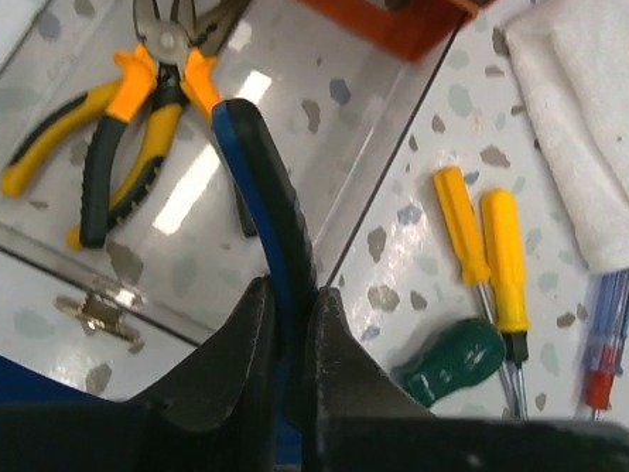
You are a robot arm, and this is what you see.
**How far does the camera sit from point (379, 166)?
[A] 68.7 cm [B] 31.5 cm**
[B] 31.5 cm

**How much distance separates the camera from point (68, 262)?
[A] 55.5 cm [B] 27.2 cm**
[B] 27.2 cm

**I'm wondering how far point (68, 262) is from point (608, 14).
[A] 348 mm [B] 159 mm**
[A] 348 mm

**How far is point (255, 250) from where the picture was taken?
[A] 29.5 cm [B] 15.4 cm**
[A] 29.5 cm

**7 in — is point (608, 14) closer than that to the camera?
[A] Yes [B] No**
[B] No

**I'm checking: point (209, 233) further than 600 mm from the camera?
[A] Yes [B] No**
[B] No

